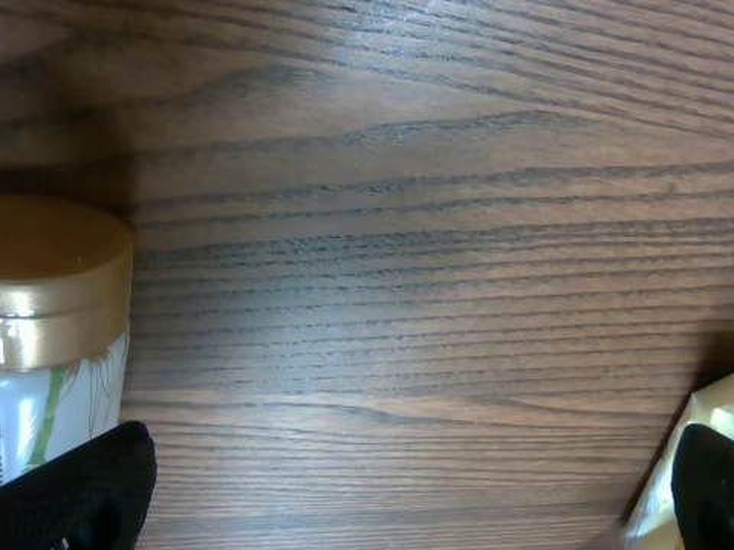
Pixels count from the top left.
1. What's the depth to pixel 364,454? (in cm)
21.9
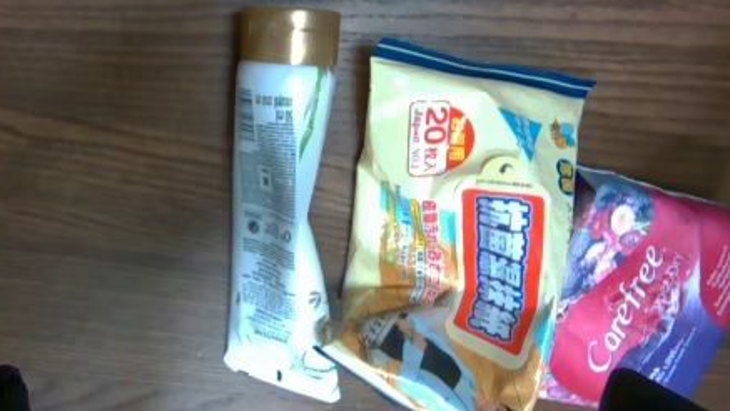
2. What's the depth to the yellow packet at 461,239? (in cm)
29.5
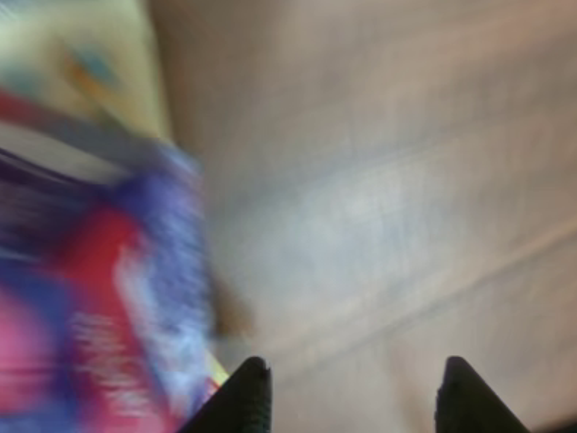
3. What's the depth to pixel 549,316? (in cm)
30.5
